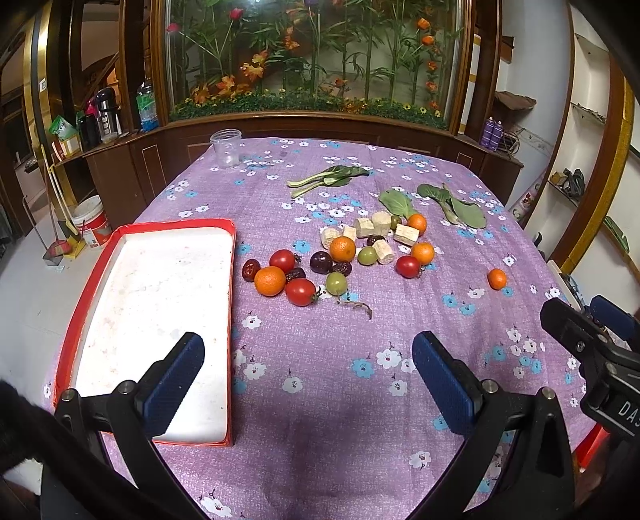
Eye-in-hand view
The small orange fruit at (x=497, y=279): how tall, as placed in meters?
Roughly 0.023 metres.
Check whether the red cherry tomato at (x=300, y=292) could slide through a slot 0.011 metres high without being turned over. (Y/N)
N.
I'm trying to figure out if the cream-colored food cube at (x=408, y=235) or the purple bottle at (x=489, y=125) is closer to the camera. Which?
The cream-colored food cube.
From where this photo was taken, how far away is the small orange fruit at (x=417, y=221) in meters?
Roughly 0.367 metres.
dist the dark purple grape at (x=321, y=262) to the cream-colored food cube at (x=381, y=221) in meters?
Roughly 0.128 metres.
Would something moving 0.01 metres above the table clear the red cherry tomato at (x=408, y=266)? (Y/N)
N.
